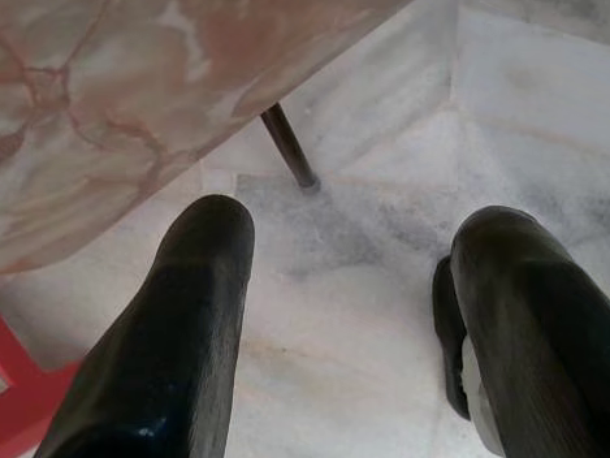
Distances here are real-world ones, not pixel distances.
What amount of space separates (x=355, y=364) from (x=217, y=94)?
0.446 meters

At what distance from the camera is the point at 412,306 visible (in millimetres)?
643

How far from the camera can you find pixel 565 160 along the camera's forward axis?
2.042 feet

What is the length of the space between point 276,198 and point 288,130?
0.497 ft

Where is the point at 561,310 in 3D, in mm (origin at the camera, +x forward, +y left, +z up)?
(69, -34, -11)

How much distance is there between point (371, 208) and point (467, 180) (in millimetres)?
121

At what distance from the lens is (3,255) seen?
0.316m

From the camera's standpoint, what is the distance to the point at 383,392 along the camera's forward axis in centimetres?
65.2

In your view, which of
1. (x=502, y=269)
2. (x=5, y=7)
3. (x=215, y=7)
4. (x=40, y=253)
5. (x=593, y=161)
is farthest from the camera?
(x=593, y=161)

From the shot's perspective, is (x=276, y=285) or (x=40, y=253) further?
(x=276, y=285)

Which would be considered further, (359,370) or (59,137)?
(359,370)

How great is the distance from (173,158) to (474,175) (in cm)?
40.5

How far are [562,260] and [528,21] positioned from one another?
2.091 feet

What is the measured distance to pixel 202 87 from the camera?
0.276m

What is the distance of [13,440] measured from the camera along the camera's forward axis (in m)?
0.524

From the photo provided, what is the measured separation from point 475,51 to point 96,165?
1.635 ft

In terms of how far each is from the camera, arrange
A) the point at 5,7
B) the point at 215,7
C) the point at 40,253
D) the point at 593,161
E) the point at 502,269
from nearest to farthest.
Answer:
1. the point at 502,269
2. the point at 5,7
3. the point at 215,7
4. the point at 40,253
5. the point at 593,161

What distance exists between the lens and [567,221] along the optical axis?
2.054 ft

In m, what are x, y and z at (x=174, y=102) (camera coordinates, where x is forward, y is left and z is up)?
(0.270, 0.067, 0.065)

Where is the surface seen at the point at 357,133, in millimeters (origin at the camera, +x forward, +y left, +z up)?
(637, -63, 117)

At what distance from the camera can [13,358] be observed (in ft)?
1.879

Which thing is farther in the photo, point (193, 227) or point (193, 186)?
point (193, 186)

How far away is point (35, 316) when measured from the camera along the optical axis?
692 millimetres
